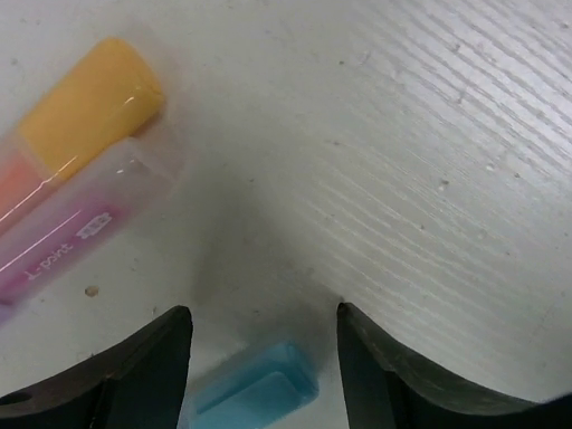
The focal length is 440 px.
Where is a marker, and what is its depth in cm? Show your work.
Pixel: (89, 209)
Opposite edges: (18, 225), (58, 276)
Size in pixels = sqrt((58 - 18)^2 + (276 - 225)^2) = 65 px
Actual size ≈ 2.0 cm
Depth = focal length * actual size / size in pixels = 440 * 2.0 / 65 = 13.5 cm
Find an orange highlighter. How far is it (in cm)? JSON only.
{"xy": [110, 94], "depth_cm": 12.2}
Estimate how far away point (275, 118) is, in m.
0.133
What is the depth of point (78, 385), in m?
0.080
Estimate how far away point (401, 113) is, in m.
0.129
